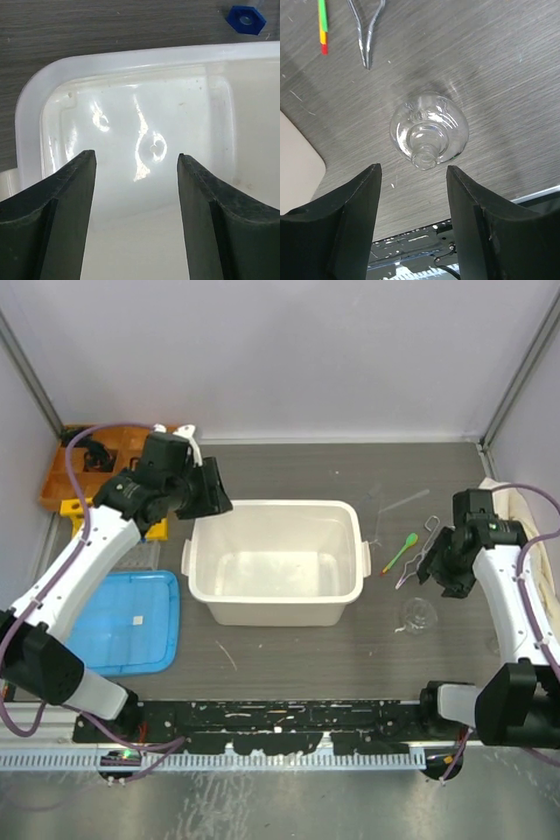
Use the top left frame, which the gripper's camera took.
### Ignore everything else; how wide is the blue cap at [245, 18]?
About 56mm, judging by the image.

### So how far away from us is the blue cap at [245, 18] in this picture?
It's about 413mm away.

